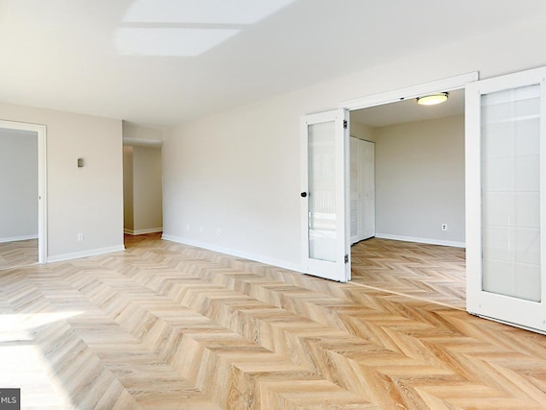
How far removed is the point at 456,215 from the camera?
6.01m

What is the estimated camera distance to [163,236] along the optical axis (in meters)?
6.77

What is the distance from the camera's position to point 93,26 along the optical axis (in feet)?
7.56

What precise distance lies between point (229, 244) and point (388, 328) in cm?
325

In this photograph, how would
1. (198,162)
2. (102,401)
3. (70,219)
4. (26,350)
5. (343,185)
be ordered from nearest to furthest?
(102,401), (26,350), (343,185), (70,219), (198,162)

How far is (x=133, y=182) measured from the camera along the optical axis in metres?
7.42

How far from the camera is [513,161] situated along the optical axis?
258cm

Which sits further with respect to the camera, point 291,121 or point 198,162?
point 198,162

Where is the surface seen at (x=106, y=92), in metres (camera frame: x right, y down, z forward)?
(-2.20, -1.48, 3.92)

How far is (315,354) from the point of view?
2.11 meters

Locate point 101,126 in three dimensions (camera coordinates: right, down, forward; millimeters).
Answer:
(-3023, -1383, 5237)

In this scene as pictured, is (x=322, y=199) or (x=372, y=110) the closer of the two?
(x=322, y=199)

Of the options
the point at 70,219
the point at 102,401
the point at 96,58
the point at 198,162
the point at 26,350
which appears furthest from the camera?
the point at 198,162

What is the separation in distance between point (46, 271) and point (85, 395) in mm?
3305

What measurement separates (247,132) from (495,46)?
3199 millimetres

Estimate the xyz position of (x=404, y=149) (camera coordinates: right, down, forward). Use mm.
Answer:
(2833, -1204, 6710)

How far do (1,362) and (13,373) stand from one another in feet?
0.75

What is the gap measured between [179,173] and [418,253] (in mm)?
4781

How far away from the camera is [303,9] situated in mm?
2194

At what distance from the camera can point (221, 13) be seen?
2201 mm

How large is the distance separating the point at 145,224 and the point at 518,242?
7.36 metres

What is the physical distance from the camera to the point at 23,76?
327 cm

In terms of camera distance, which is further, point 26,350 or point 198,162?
point 198,162
